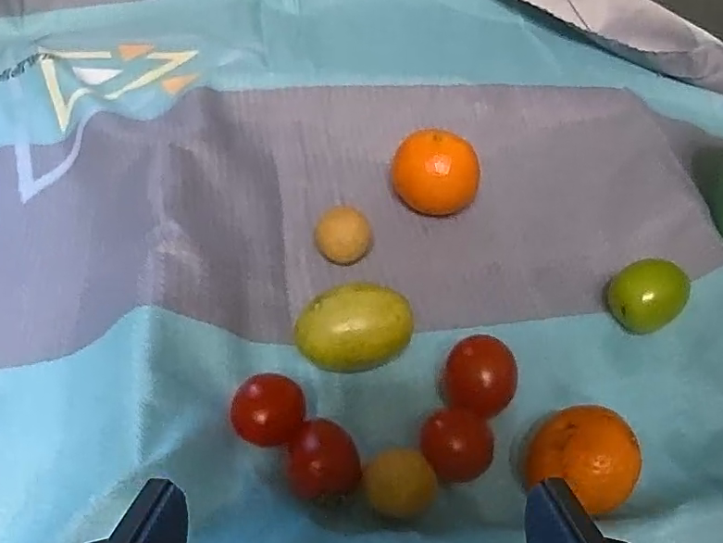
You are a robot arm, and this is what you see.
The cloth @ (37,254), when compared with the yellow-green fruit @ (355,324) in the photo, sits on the left.
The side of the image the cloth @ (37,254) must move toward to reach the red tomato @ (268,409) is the right.
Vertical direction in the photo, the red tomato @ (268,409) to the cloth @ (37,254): up.
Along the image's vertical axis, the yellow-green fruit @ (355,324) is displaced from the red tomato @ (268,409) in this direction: up.
